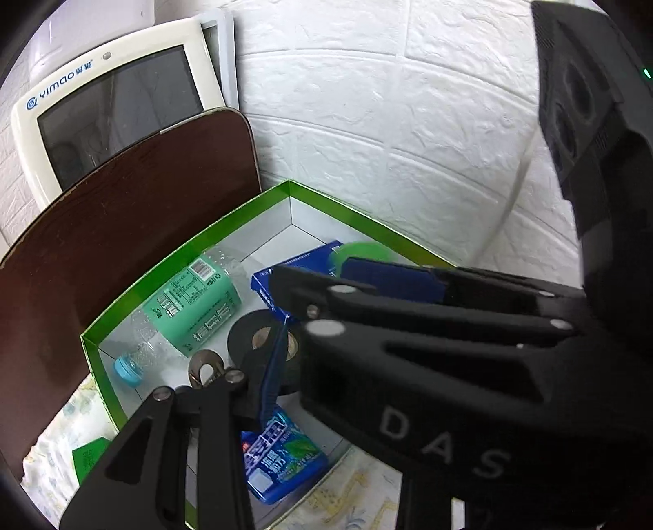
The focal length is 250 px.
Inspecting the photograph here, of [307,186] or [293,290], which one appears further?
[307,186]

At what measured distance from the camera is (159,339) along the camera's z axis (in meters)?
0.204

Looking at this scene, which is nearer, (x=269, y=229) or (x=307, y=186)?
(x=307, y=186)

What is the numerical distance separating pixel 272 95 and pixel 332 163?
3.81 inches

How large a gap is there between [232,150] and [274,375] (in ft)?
0.687

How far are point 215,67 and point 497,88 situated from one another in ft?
0.855

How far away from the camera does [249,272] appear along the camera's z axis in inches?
10.41

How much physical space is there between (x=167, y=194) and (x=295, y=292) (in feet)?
0.543

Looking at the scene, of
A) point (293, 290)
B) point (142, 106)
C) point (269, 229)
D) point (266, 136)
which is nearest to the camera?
point (293, 290)

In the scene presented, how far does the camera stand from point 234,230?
24.2cm

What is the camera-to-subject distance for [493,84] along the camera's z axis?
9.7 centimetres

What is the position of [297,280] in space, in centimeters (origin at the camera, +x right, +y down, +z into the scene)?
(-1.1, 0.5, 9.6)

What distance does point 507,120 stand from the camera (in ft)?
0.350

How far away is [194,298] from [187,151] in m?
0.123

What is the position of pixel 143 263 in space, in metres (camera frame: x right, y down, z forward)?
(-0.166, -0.003, 0.181)

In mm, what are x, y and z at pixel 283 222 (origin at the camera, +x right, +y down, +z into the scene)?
(-54, -55, 300)

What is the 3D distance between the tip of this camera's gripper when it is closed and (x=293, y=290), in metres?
0.046

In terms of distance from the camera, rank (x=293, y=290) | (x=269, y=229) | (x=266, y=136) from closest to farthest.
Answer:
(x=293, y=290), (x=266, y=136), (x=269, y=229)

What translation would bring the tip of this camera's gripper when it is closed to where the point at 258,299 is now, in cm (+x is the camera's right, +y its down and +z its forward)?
(-6.9, -0.2, 11.3)

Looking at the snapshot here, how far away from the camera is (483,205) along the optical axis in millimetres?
157

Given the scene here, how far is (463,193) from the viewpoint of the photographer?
0.163m

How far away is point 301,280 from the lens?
3.68 inches

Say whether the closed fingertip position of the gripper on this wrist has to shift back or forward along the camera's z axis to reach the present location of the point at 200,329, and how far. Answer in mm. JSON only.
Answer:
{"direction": "forward", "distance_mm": 53}

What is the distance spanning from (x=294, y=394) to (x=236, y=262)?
121mm

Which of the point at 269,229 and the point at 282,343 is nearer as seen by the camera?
the point at 282,343

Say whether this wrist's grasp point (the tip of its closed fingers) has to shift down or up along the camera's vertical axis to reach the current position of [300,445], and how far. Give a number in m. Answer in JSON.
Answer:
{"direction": "down", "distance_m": 0.069}

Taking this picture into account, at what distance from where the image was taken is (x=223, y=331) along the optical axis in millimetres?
217
